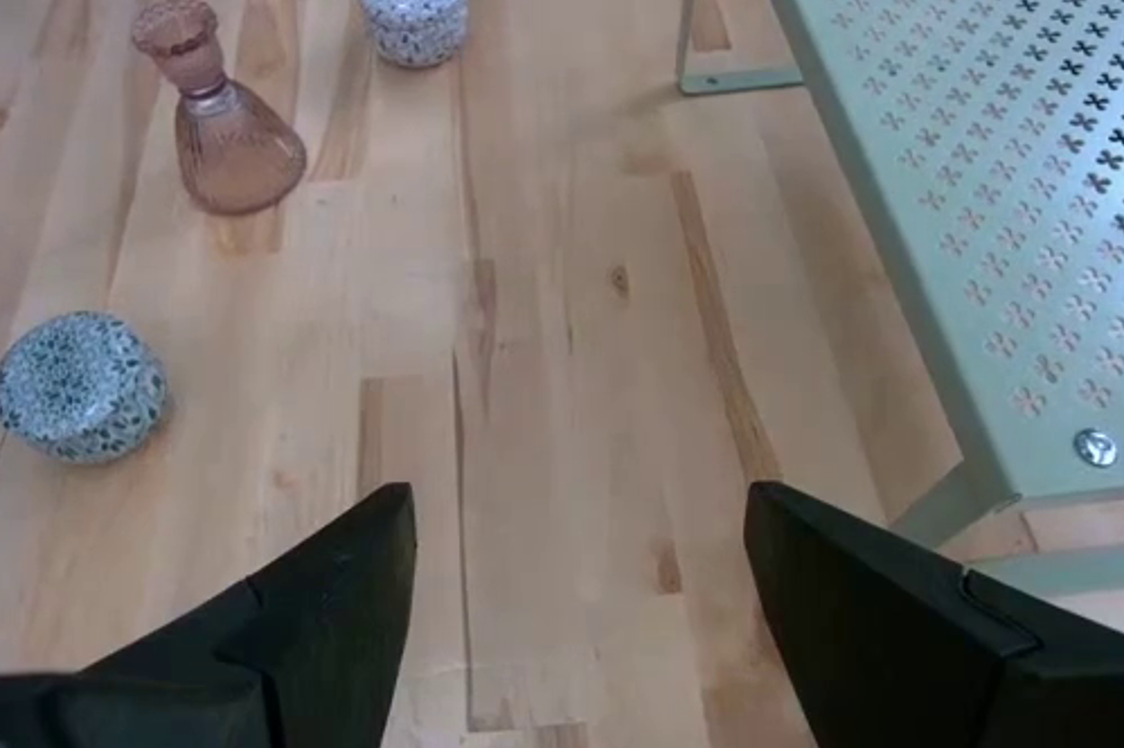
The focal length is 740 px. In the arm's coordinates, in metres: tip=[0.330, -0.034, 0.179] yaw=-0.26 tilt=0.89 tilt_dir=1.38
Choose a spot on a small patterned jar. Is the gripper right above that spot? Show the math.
Small patterned jar: at (77, 390)
Spot straight below the gripper: (601, 706)
Gap right in the picture ≈ -0.208 m
Gap up in the picture ≈ 0.113 m
Picture right, in the arm's axes = (cos(yaw), sin(yaw)) = (cos(-0.26), sin(-0.26)) = (0.966, -0.257)
Picture up, in the arm's axes = (-sin(yaw), cos(yaw)) = (0.257, 0.966)
Move = gap right × picture right + gap up × picture up = -0.208 × (0.966, -0.257) + 0.113 × (0.257, 0.966) = (-0.172, 0.163) m
Goal = tip + move = (0.330, -0.034) + (-0.172, 0.163) = (0.158, 0.129) m
Length of the move = √((-0.172)² + 0.163²) = 0.237 m
Lined up (within 0.02 m)? 0.237 ≥ 0.02, so no
